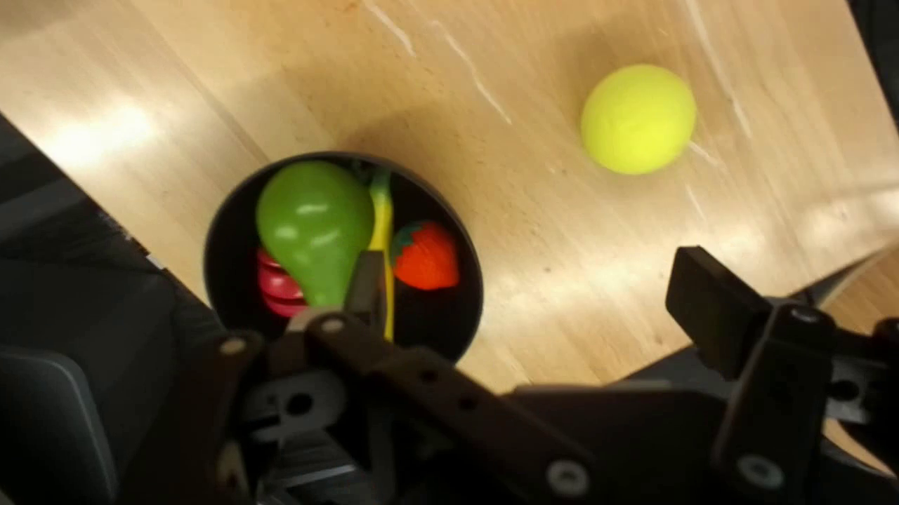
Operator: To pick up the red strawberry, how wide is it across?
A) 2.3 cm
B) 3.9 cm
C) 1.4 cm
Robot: B
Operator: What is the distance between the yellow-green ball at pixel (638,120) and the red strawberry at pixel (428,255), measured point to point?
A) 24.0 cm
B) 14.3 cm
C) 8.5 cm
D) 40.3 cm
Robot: B
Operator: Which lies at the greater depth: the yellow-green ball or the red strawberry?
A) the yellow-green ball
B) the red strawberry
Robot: B
